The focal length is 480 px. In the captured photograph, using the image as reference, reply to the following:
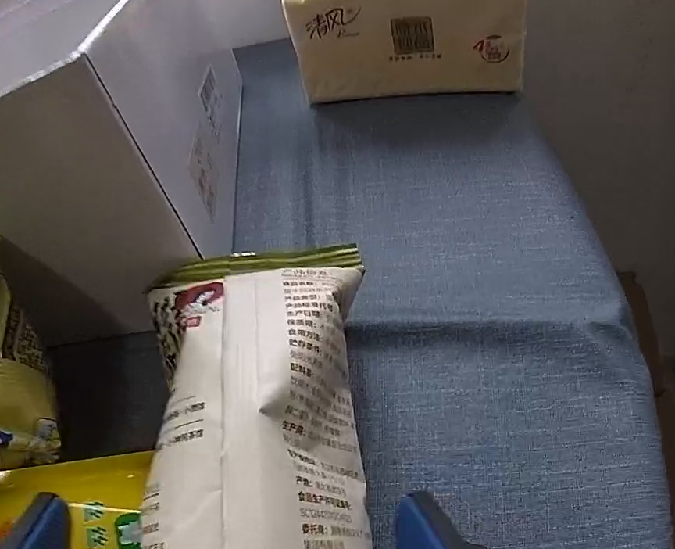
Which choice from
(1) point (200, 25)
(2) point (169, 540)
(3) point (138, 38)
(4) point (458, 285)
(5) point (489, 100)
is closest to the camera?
(2) point (169, 540)

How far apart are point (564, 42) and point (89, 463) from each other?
0.459 m

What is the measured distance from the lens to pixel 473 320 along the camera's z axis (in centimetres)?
17.7

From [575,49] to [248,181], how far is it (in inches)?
13.14

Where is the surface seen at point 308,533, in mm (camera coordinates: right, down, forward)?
(-4, 54, 91)

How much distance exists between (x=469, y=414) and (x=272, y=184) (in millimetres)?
147

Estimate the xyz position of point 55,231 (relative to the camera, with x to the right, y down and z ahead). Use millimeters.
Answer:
(-93, -18, 142)

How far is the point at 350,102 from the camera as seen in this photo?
28.3cm

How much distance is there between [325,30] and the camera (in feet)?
0.801

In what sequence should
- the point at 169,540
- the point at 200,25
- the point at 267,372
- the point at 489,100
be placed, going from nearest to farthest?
the point at 169,540, the point at 267,372, the point at 200,25, the point at 489,100

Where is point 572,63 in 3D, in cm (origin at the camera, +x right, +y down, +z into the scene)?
(22.3, -19.9, 37.5)

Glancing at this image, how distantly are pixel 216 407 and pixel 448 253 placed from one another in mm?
125

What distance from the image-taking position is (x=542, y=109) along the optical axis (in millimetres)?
417

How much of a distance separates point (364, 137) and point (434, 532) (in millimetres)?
212

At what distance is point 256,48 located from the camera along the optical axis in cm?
36.4

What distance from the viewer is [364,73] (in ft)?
0.876

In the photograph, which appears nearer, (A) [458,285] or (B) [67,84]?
(B) [67,84]

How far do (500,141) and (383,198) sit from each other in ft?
0.262

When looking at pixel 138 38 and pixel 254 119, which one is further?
pixel 254 119

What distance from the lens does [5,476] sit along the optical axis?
0.117m

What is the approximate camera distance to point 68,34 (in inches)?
10.23

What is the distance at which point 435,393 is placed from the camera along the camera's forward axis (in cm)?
16.0

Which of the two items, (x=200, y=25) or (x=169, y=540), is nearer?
(x=169, y=540)
